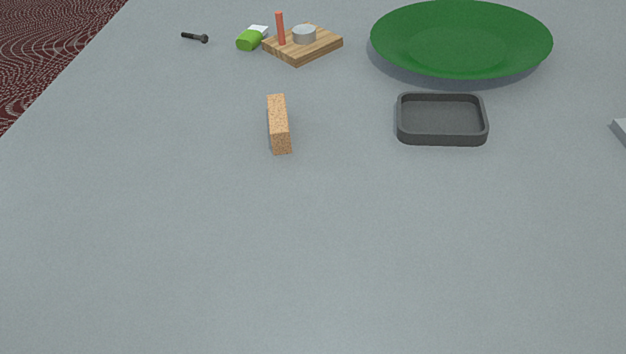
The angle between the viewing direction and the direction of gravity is 47 degrees.
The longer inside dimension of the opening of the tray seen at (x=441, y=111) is 6.4 cm.
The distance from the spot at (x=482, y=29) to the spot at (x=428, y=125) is 18.5 cm.
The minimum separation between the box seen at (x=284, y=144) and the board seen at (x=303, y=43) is 8.1 cm.
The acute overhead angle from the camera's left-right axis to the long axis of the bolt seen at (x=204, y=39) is 28 degrees.
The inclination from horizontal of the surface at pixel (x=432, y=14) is 21 degrees.
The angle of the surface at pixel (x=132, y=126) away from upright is 90 degrees.
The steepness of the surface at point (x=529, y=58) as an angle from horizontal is 21 degrees.
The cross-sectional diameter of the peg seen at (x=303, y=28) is 2.5 cm.
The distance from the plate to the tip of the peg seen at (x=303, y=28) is 1.2 cm.
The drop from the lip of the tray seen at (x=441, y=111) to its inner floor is 0.8 cm.
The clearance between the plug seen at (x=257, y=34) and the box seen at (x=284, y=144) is 12.6 cm.
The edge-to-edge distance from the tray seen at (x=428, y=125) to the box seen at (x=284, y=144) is 8.6 cm.
